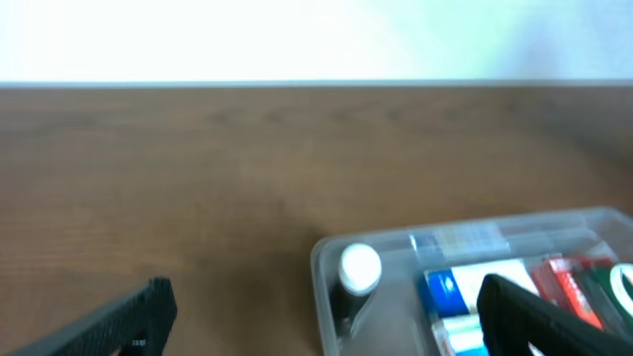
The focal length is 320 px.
What's the spacing between the jaw tips and the container at column 589, row 231?
A) 36.6 cm B) 4.0 cm C) 17.6 cm D) 8.4 cm
A) 36.6 cm
